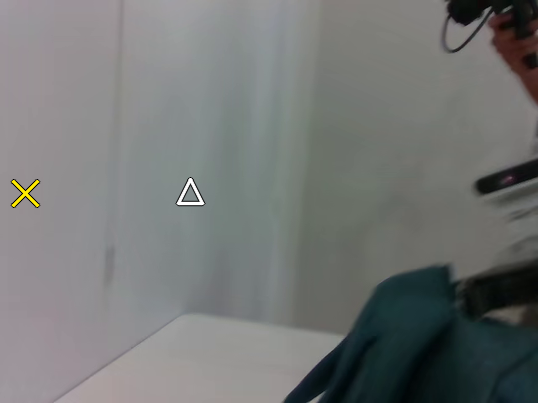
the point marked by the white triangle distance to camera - 0.818 metres.
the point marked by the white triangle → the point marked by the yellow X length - 0.365 metres.
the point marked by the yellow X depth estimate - 0.467 metres.
